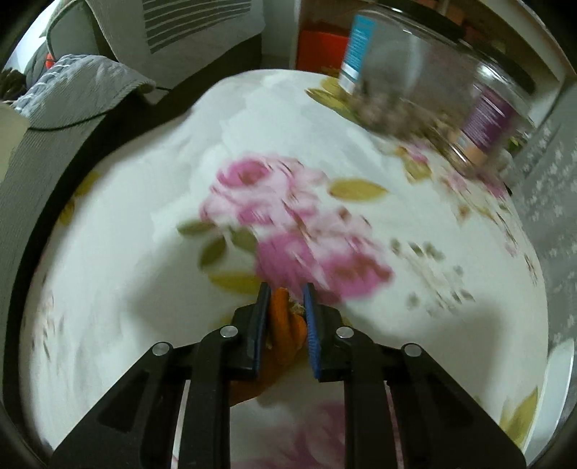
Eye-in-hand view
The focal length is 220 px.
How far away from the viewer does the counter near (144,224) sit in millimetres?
147 mm

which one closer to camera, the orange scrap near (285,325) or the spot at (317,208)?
the orange scrap near (285,325)

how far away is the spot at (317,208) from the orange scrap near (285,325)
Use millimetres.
89 mm

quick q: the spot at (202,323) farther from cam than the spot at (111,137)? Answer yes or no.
no

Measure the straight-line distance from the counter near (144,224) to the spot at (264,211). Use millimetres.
96 mm

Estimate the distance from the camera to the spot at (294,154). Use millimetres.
183 mm

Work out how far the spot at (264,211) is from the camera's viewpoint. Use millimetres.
157 mm

